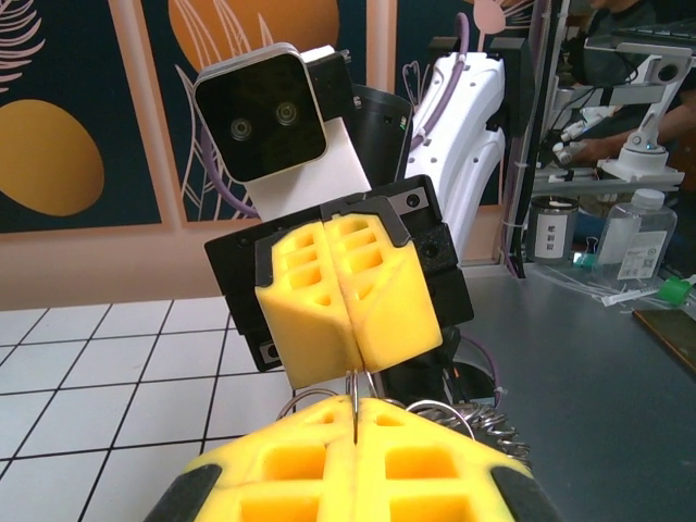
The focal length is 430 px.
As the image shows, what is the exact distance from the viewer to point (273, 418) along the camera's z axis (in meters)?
0.50

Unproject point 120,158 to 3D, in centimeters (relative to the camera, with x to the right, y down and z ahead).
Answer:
(-35.5, -16.6, 67.2)

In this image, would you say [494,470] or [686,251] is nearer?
[494,470]

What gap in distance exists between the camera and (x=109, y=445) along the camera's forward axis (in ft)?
1.54

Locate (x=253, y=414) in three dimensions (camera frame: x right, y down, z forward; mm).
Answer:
(-108, 178, 504)

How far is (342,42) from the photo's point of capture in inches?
24.60

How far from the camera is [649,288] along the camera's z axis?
0.70m

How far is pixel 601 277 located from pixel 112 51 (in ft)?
2.76

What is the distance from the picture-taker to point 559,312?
2.189ft

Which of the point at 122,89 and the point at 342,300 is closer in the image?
the point at 342,300

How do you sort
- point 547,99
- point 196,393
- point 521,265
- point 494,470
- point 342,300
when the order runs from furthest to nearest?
1. point 521,265
2. point 547,99
3. point 196,393
4. point 342,300
5. point 494,470

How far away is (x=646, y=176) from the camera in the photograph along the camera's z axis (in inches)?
43.02

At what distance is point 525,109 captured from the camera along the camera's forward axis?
1.429 ft

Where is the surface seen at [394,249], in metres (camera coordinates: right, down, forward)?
(0.014, -0.004, 0.129)

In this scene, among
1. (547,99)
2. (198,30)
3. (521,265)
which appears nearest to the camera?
(198,30)

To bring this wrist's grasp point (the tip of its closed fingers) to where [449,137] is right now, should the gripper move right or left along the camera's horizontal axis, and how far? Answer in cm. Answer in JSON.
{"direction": "right", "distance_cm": 8.7}

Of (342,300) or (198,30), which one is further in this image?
(198,30)

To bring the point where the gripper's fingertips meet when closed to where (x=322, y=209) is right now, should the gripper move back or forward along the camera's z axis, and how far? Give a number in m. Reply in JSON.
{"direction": "forward", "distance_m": 0.075}

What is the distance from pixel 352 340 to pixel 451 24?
0.66 meters

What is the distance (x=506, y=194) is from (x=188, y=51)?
55.2 cm

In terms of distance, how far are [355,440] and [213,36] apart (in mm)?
665

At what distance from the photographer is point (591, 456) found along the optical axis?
0.45 m

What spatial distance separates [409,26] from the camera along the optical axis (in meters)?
0.62

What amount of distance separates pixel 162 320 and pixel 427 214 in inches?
23.05

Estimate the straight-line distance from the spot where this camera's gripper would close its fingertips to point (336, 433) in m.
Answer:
0.02

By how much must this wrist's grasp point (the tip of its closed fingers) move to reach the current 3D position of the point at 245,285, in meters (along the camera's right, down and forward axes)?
(-0.044, -0.025, 0.088)

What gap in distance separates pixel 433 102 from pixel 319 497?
38.0 centimetres
